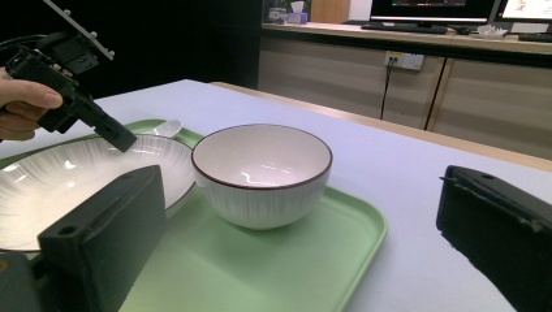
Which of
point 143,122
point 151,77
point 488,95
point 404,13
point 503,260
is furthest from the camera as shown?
point 404,13

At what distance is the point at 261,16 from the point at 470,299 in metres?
1.606

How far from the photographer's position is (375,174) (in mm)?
337

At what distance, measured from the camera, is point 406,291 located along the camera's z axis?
0.200 m

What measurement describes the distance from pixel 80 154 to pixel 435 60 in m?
1.468

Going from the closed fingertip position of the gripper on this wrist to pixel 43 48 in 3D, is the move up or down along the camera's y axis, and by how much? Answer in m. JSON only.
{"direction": "up", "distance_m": 0.118}

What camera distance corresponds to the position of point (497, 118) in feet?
4.079

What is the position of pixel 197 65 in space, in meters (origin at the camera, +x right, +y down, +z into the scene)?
(-0.346, -0.399, 1.249)

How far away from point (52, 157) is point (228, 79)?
1197mm

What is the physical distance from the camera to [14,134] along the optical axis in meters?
0.301

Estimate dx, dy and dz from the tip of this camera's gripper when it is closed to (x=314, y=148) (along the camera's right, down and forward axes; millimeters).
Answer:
(26, -13, 145)

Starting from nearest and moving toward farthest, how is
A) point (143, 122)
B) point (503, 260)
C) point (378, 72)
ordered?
point (503, 260) → point (143, 122) → point (378, 72)

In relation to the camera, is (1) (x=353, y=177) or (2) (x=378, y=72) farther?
(2) (x=378, y=72)

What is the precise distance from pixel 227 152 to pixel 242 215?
3.31 inches

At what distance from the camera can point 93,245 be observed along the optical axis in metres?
0.056

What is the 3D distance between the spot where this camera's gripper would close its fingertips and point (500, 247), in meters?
0.066

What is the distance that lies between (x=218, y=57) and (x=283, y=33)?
0.569 meters

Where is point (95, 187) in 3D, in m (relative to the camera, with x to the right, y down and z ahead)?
(-0.189, 0.034, 0.296)

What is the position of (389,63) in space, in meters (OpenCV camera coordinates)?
(0.581, -0.471, 1.431)

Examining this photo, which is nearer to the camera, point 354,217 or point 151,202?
point 151,202

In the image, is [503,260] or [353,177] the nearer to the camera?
[503,260]

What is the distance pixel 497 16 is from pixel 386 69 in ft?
2.007

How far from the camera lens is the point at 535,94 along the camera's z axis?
44.64 inches

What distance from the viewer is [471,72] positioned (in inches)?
49.22

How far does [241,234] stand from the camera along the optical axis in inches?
9.55

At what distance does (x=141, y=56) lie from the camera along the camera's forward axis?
3.349 ft

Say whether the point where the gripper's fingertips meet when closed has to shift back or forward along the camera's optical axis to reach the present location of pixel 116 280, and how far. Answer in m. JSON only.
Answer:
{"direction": "back", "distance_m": 0.048}
